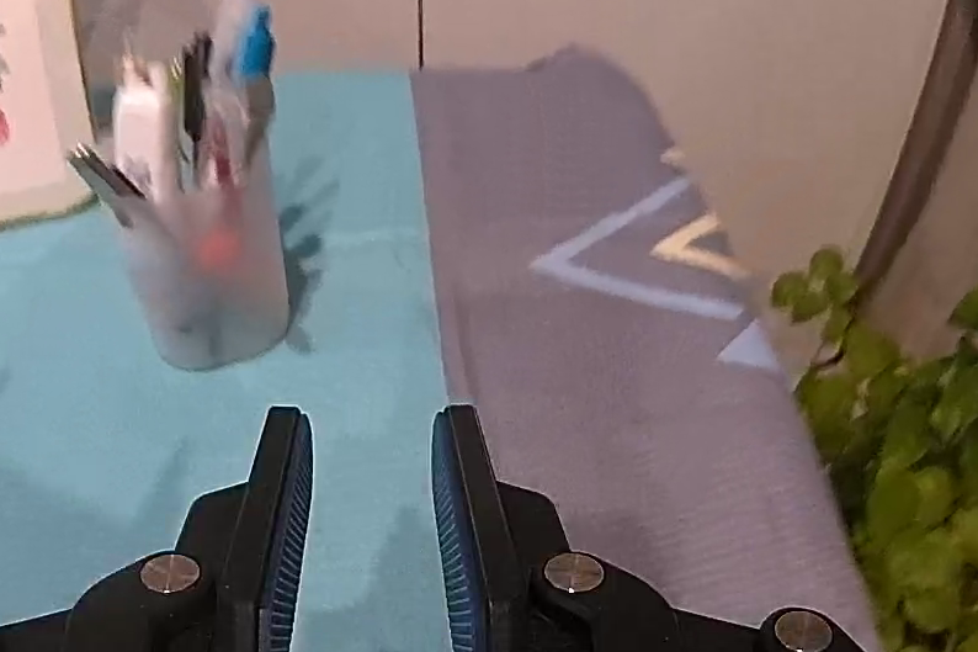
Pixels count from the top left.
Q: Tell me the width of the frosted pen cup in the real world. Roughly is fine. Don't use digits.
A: Sixty-three millimetres.
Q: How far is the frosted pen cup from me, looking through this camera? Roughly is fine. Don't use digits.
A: Two hundred ninety-one millimetres.
